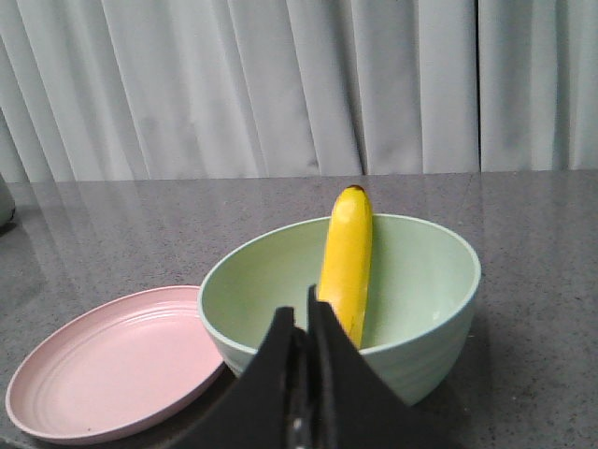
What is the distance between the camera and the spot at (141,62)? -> The depth is 94.9 cm.
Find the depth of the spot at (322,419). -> The camera is 7.4 cm from the spot at (322,419).
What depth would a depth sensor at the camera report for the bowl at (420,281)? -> About 39.2 cm.
